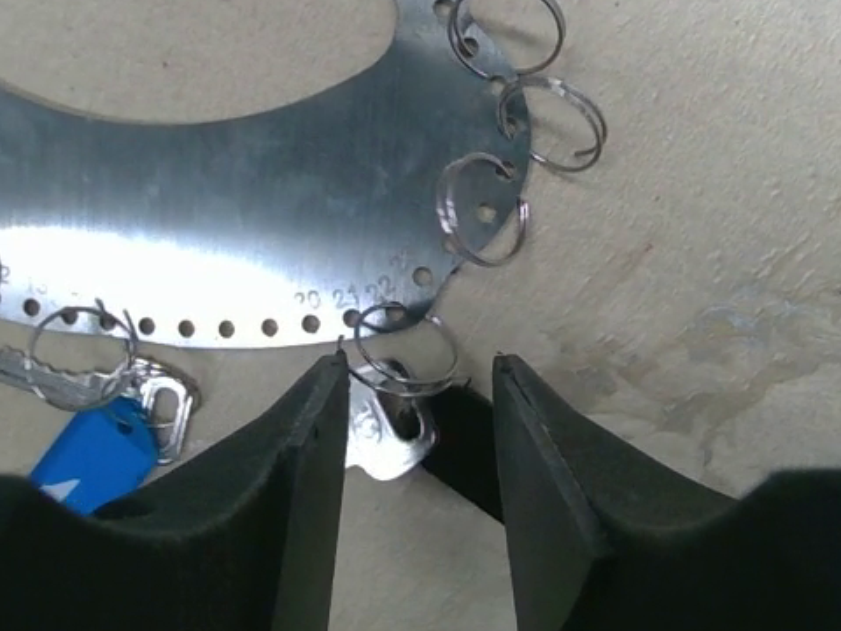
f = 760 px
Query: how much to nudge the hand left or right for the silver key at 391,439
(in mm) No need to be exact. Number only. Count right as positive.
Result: -7
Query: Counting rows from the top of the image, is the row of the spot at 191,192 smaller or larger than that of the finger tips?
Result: smaller
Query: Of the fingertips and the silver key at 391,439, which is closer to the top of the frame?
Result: the fingertips
